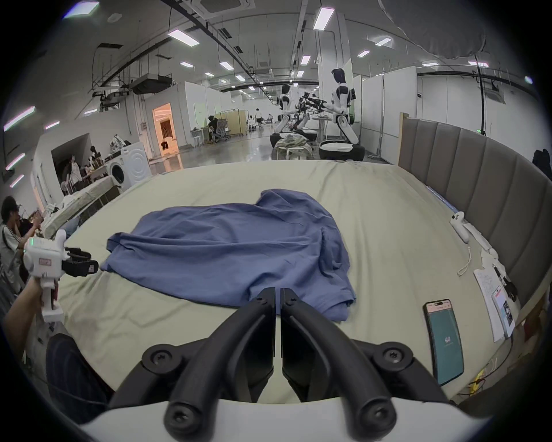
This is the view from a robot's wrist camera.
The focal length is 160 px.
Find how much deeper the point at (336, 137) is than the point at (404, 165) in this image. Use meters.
about 3.93 meters
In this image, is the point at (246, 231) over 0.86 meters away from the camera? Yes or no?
no
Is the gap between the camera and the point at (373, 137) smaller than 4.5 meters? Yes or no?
yes
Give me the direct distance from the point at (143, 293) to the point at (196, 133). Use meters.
about 7.43 meters
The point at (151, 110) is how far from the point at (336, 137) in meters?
about 7.83 meters
